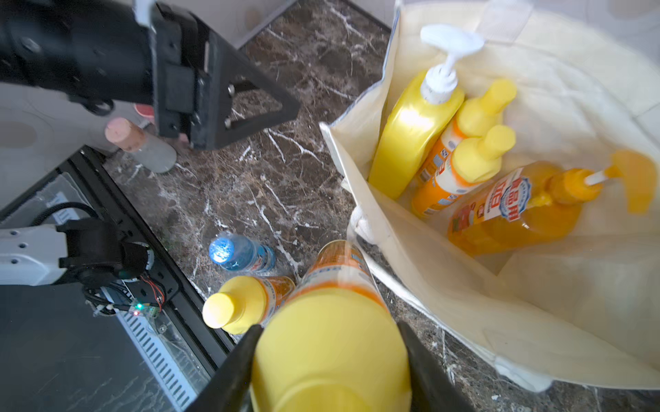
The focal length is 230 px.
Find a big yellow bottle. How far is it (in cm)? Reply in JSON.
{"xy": [429, 102], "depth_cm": 26.4}
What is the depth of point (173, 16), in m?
0.142
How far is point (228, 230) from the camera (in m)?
0.468
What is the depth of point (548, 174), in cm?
26.5
